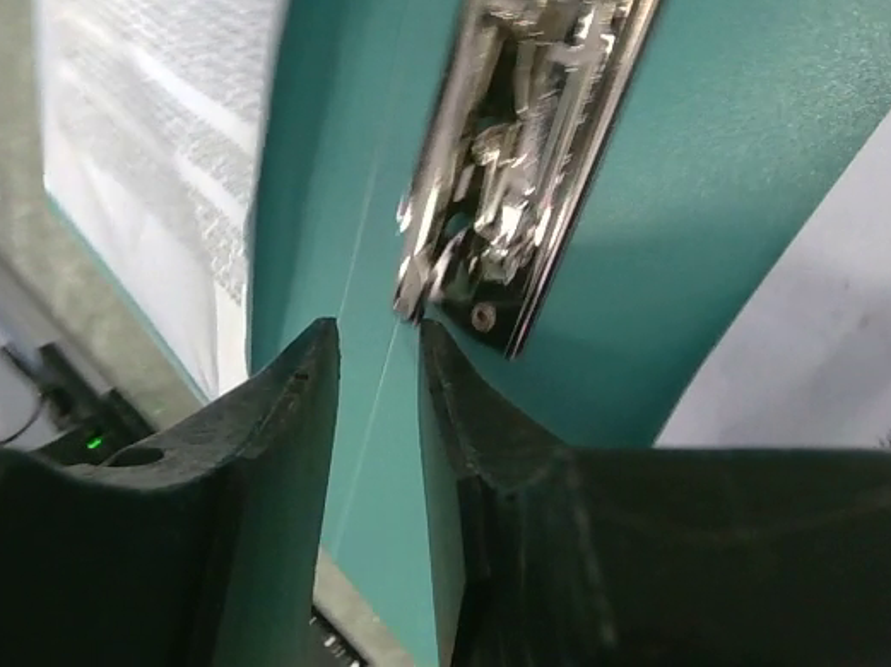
Gripper aimed at the clip located at (541, 105), within 30 millimeters?
1. Yes
2. No
2. No
Camera view: the folder located at (763, 105) left or right of the gripper?
1. left
2. right
2. right
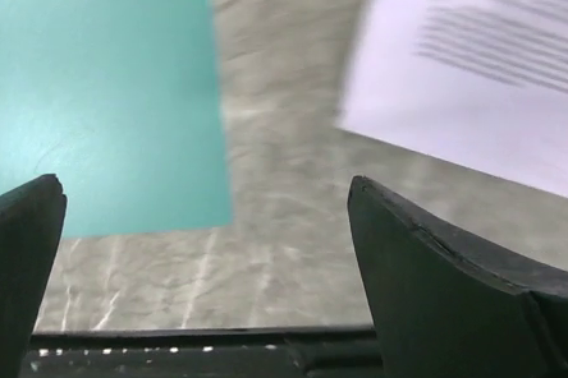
Camera view: the dark rail located at (188, 374) left or right of the gripper?
1. left
2. right
1. left
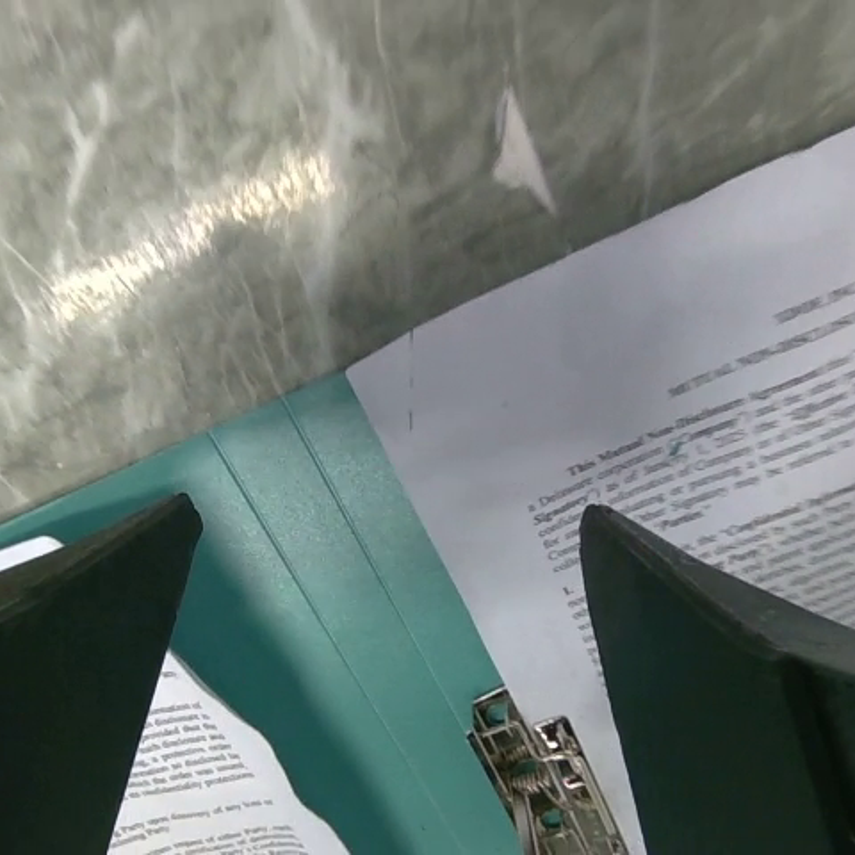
Camera view: the clip located at (547, 793) left or right of the gripper?
1. right
2. left
1. right
